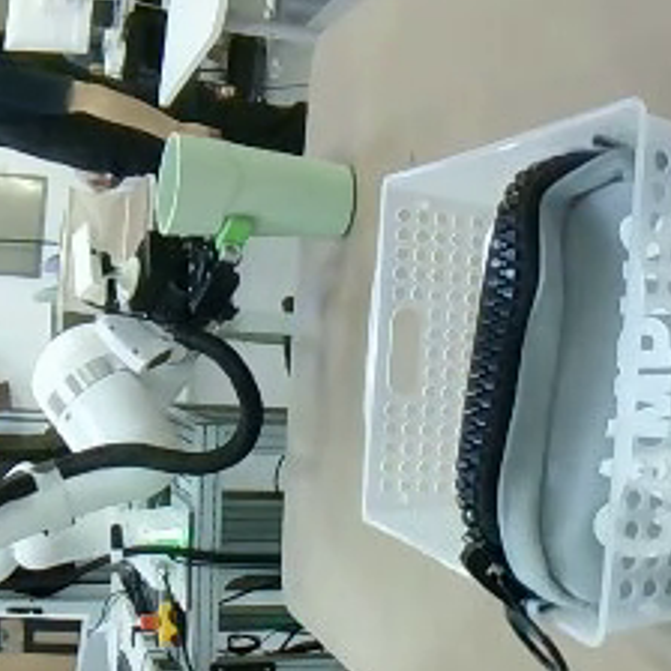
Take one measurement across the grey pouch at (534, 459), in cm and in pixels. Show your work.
Physical size ≈ 20.2 cm
Edge pixels: (521, 639), (557, 158)
Size in pixels = √((557 - 521)² + (639 - 158)²) = 482 px
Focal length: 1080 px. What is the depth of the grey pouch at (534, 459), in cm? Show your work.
Depth = focal length × physical size / size in pixels = 1080 × 20.2 / 482 = 45.3 cm
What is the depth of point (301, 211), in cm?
93.5
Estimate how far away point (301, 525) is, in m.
1.064
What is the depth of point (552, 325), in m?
0.448
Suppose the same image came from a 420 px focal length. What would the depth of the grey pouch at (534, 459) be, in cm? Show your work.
Depth = focal length × physical size / size in pixels = 420 × 20.2 / 482 = 17.6 cm
